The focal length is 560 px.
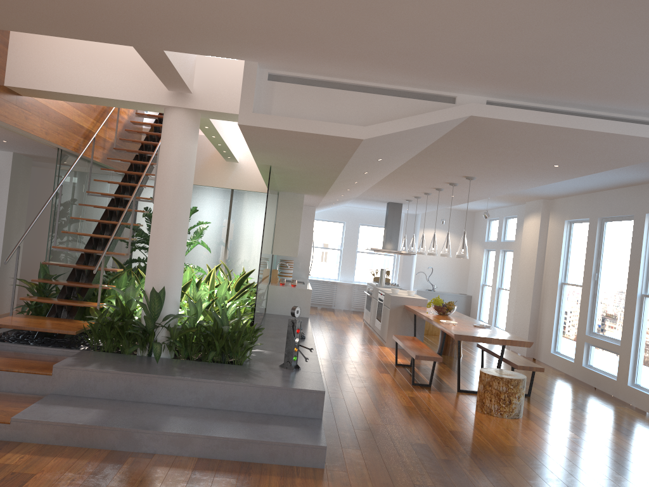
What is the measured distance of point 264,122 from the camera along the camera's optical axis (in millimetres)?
3872

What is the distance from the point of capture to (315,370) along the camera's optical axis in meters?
5.11

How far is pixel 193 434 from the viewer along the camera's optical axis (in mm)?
3764

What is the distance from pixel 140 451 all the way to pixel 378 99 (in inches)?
115

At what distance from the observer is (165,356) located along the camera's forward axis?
16.4 ft

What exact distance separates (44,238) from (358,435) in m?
7.00

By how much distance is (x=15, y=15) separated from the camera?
11.4ft

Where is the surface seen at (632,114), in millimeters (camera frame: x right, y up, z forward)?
(2262, 946, 4123)

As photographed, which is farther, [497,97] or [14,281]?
[14,281]

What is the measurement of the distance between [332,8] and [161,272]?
295 centimetres

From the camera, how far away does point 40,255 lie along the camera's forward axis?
9.27m

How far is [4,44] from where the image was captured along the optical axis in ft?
15.7

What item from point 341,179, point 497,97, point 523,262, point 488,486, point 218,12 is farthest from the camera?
point 523,262

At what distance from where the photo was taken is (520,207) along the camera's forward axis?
35.6 ft

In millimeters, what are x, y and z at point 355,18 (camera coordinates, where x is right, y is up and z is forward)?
(165, 1183, 2959)

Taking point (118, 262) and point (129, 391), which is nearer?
point (129, 391)

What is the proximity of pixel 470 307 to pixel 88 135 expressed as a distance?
30.4ft

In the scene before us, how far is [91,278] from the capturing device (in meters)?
5.89

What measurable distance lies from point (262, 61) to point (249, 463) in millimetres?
2716

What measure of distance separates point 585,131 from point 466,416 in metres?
2.92

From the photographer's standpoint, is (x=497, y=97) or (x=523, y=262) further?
(x=523, y=262)

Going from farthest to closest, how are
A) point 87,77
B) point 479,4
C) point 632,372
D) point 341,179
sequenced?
point 632,372
point 341,179
point 87,77
point 479,4

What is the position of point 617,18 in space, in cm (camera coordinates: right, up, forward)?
(137, 105, 263)
